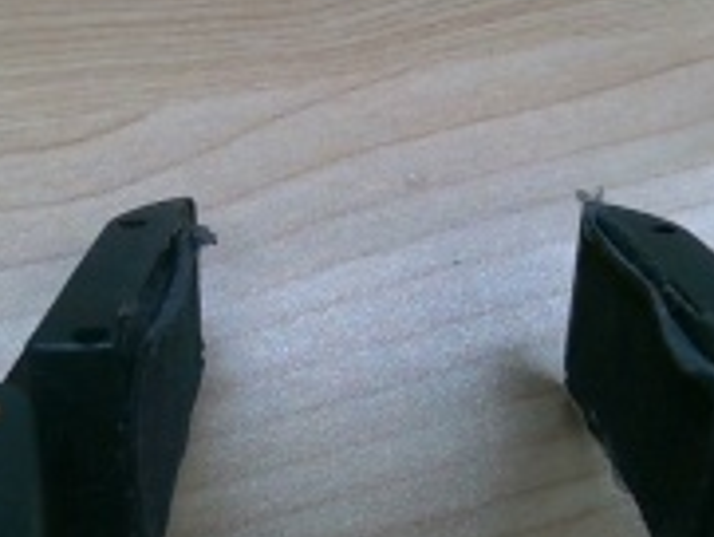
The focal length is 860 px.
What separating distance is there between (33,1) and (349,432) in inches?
3.42

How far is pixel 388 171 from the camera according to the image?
0.416ft

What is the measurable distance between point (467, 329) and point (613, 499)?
2.7cm

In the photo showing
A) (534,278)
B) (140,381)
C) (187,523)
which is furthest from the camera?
(534,278)

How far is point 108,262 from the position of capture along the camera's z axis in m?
0.082

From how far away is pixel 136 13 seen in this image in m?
0.136

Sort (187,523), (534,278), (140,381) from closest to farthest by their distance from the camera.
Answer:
(140,381)
(187,523)
(534,278)

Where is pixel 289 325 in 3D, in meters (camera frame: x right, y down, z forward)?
(-0.009, 0.007, 0.114)

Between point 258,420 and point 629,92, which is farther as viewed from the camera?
point 629,92

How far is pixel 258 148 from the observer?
126 millimetres

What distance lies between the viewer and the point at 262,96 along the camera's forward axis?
13.1cm

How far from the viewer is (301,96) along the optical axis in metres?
0.132

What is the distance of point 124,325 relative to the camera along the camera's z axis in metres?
0.072

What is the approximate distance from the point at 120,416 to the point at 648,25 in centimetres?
11.6

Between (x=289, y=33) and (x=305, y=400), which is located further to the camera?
(x=289, y=33)

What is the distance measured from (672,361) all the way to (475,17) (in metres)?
0.084

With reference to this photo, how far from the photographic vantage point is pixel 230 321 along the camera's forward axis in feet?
0.370

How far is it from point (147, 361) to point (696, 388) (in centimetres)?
4.6

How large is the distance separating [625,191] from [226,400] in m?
0.066

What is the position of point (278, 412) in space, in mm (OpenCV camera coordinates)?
(-10, 18, 108)

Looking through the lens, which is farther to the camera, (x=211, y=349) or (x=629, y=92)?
(x=629, y=92)

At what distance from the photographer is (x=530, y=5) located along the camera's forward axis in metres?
0.146

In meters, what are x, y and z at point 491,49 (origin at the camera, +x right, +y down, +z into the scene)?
(0.022, -0.036, 0.140)
